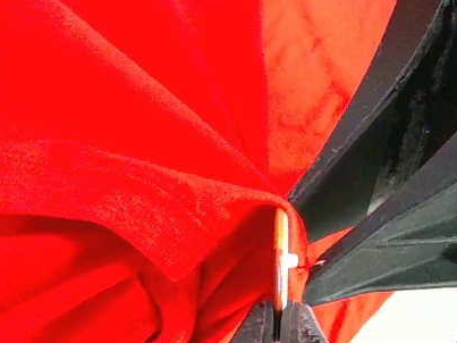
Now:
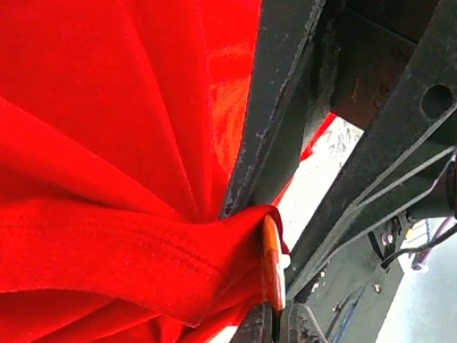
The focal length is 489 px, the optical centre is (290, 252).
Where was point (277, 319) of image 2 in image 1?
on the gripper
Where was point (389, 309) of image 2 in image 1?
out of view
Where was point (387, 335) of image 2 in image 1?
out of view
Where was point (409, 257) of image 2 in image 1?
out of view
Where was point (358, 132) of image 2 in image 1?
out of view
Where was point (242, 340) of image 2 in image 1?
on the gripper
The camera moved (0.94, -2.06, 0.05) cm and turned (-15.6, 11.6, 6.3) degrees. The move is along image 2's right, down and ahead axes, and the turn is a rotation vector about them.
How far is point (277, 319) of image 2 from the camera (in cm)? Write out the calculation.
In image 1: it moves with the camera, so can't triangulate
Estimated depth ≈ 12.7 cm
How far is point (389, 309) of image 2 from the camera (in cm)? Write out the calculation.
In image 1: out of view, so can't triangulate
Estimated depth ≈ 53.9 cm
